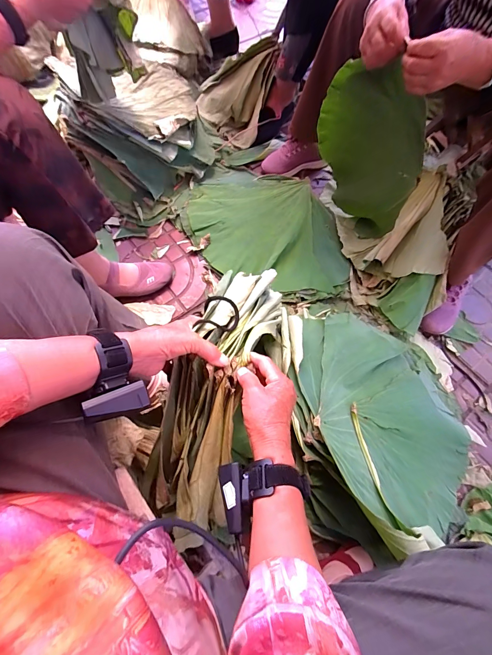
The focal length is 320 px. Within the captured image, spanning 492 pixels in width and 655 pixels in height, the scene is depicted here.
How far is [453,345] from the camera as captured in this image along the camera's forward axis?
78.5 cm

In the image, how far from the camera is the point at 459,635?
0.232 metres

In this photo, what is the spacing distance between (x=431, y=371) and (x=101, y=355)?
28.54 inches

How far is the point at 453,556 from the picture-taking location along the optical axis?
29.5 centimetres

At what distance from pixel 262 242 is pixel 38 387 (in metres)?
0.672

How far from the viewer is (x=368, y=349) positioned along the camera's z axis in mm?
665

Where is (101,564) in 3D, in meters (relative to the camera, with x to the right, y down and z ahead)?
(-0.087, 0.143, 0.190)

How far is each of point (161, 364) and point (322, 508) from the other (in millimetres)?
416

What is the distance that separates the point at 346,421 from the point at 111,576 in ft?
1.556

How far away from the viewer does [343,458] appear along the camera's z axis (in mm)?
520

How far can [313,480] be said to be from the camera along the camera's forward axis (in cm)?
56.0

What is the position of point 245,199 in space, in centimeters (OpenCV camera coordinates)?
(-0.1, -36.4, 89.8)

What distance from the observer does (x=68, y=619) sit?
17.3 cm

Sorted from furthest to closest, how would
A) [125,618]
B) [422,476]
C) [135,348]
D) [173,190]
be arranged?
[173,190] → [422,476] → [135,348] → [125,618]

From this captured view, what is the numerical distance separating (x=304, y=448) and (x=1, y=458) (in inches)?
15.89

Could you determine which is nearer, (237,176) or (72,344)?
(72,344)

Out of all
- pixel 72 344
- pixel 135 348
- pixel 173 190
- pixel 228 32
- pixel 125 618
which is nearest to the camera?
pixel 125 618

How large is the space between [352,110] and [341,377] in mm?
571

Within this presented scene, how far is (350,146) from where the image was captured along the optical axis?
2.432ft

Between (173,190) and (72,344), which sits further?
(173,190)

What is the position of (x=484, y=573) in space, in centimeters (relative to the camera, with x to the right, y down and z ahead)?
(20.0, 20.7, 26.4)

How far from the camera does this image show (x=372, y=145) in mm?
700

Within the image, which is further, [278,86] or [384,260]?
[278,86]
